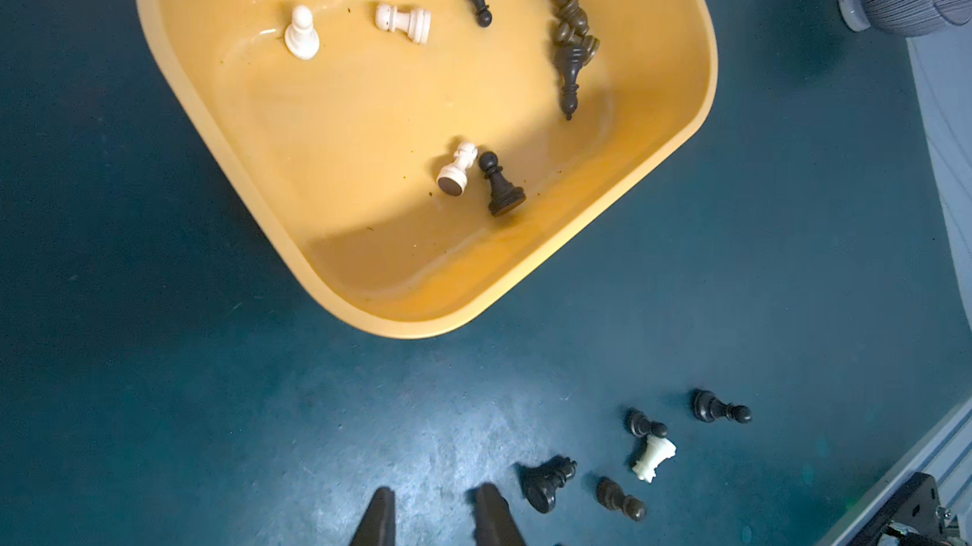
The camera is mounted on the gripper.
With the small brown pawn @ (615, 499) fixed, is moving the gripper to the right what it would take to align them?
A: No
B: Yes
B
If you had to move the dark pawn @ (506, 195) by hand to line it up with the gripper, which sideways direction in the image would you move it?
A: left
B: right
A
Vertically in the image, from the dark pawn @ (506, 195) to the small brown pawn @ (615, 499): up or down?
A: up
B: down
B
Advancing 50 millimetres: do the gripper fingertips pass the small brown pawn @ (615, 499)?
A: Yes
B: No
B
